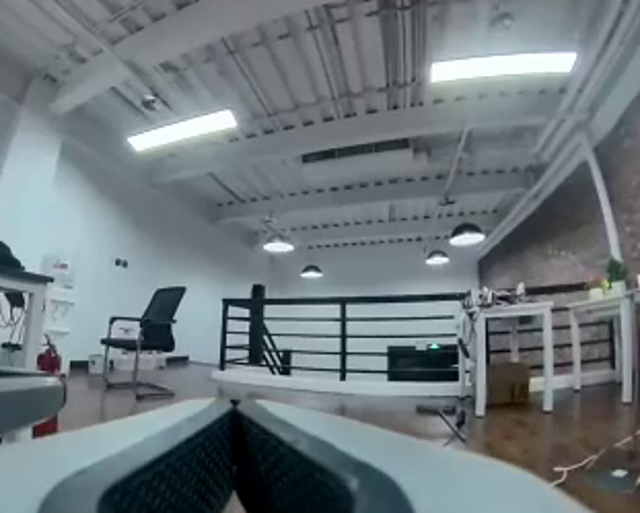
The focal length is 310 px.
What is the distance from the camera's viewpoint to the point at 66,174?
259.4 centimetres

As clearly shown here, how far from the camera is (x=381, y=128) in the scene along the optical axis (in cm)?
341.8

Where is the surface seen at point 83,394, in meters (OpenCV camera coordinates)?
(-1.721, 1.091, 1.778)

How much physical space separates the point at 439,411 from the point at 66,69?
4.533 meters

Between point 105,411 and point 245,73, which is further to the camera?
point 245,73

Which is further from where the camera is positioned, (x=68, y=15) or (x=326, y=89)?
(x=326, y=89)

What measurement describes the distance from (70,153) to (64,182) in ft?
1.219

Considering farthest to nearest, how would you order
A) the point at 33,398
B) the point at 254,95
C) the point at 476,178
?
the point at 476,178 → the point at 254,95 → the point at 33,398

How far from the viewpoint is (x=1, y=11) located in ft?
4.135

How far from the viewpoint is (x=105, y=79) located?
78.07 inches

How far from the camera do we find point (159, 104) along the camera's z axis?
226.5 cm

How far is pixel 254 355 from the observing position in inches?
166.49

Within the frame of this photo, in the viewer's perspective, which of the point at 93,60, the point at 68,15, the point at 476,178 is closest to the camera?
the point at 68,15

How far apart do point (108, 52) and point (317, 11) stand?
6.093 feet

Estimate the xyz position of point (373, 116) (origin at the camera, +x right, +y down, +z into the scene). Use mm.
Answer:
(665, -1597, 3453)

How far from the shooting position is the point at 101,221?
306.6 cm

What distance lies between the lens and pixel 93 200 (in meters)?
2.951

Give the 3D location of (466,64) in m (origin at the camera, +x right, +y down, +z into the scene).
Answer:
(1.142, -1.374, 2.060)

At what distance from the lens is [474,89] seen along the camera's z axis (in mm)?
3134

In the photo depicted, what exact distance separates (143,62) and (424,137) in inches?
133.19

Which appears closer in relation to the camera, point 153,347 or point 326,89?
point 153,347

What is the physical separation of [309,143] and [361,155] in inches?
26.37

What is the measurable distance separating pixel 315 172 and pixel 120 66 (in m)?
2.672
